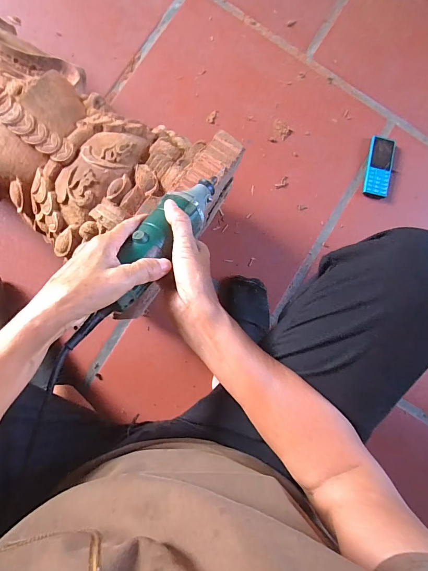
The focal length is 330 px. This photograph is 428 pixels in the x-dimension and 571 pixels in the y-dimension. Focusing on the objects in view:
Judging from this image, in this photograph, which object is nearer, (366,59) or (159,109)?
(159,109)

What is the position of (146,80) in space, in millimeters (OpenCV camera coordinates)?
(-137, -416, 671)

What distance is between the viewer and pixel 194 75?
26.82 inches

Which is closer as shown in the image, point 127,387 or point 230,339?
point 230,339

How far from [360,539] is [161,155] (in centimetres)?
45.9

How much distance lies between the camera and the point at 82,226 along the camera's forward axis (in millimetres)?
445

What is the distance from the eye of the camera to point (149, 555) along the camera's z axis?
0.211m

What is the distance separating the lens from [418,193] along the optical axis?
27.60 inches

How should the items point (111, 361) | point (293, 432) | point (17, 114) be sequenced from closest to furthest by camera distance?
point (293, 432) → point (17, 114) → point (111, 361)

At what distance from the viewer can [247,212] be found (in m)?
0.673

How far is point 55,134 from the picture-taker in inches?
17.72

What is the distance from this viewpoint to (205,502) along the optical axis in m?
0.226

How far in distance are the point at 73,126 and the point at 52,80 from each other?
0.076 meters

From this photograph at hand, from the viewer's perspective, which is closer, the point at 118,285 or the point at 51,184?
the point at 118,285

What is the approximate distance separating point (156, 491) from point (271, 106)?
0.709 m

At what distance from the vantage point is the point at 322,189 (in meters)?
0.689

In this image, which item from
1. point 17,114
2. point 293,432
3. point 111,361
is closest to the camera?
point 293,432

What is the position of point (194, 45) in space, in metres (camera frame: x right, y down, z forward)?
(-0.039, -0.495, 0.684)

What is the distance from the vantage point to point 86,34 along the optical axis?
2.192ft

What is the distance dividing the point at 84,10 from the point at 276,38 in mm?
399

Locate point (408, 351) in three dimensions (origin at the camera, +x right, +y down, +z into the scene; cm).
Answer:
(17.8, 6.0, 30.2)

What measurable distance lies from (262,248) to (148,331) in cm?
27.9

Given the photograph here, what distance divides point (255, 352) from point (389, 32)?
2.726ft
